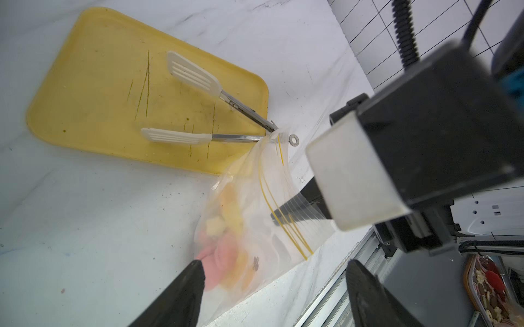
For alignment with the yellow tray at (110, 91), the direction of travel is left.
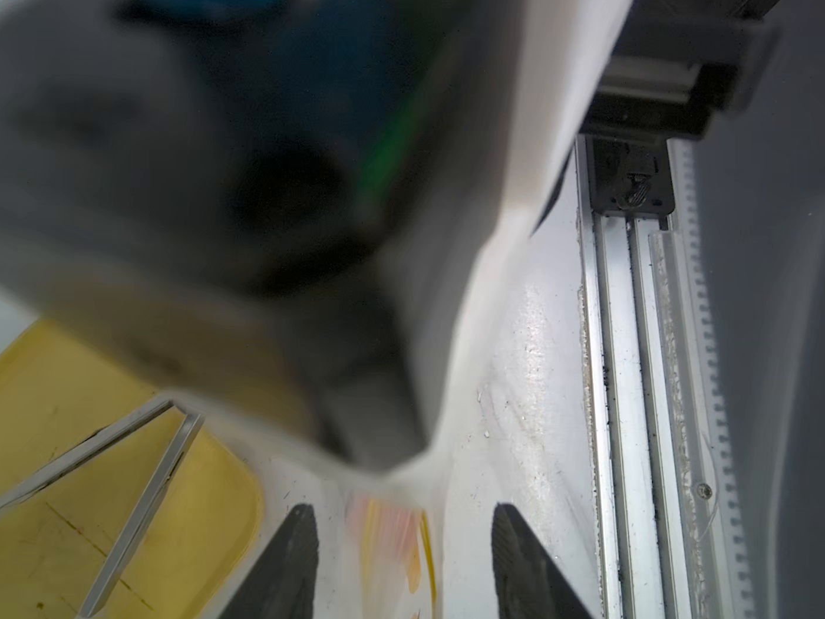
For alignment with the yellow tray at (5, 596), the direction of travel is left.
